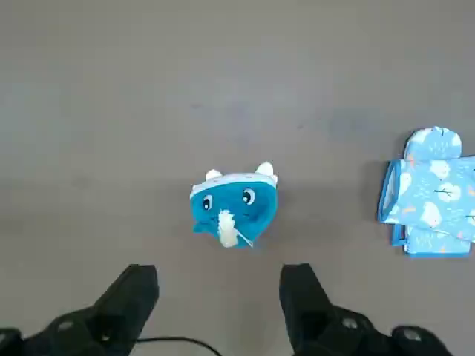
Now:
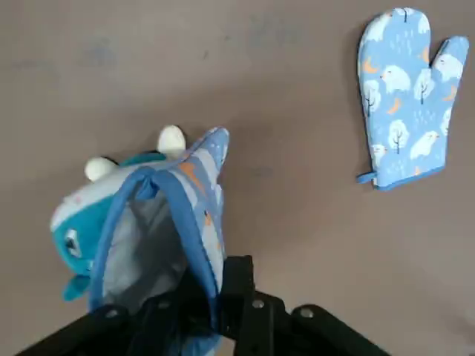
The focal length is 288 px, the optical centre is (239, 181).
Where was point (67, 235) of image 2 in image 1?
[206, 197]
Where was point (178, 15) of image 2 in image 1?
[293, 100]
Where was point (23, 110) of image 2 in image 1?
[186, 130]
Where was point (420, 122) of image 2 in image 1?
[448, 210]
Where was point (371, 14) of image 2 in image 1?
[417, 126]
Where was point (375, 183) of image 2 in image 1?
[405, 249]
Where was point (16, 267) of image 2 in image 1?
[134, 227]
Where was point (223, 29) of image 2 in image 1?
[317, 113]
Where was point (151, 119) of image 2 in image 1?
[256, 155]
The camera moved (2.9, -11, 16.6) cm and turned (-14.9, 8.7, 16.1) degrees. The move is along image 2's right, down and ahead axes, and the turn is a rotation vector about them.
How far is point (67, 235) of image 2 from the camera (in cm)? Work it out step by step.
Same point in image 1: (206, 197)
Lens distortion: small
Without the rotation = (206, 197) rotated by (14.9, -8.7, -16.1) degrees = (155, 137)
Shift in y = 137 - 235 = -98 px
Pixels from centre = 137 - 181 = -44 px
Depth = (focal length * move down - pixels from centre * move ahead) / shift = (288 * (-11) - (-44) * 16.6) / (-98) = (-3168 - (-730.4)) / (-98) = -2437.6 / (-98) = 24.9 cm
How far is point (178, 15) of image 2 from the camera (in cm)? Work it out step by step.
Same point in image 1: (293, 100)
Lens distortion: small
Without the rotation = (293, 100) rotated by (14.9, -8.7, -16.1) degrees = (214, 6)
Shift in x = 214 - 178 = 36 px
Pixels from centre = 214 - 239 = -25 px
Depth = (focal length * move right - pixels from centre * move ahead) / shift = (288 * 2.9 - (-25) * 16.6) / 36 = (835.2 - (-415)) / 36 = 1250.2 / 36 = 34.7 cm
